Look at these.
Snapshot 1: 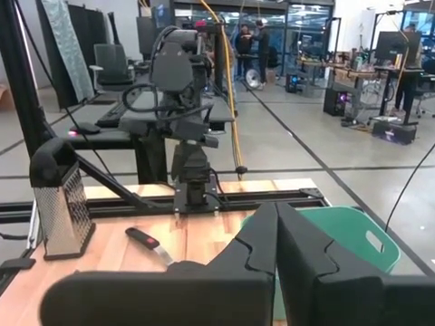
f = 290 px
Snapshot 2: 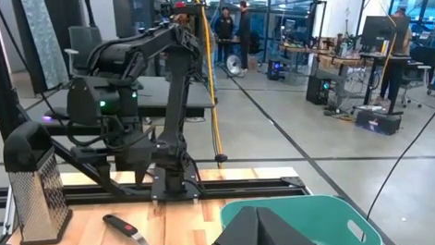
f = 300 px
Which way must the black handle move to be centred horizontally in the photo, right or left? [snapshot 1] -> right
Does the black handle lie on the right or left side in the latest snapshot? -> left
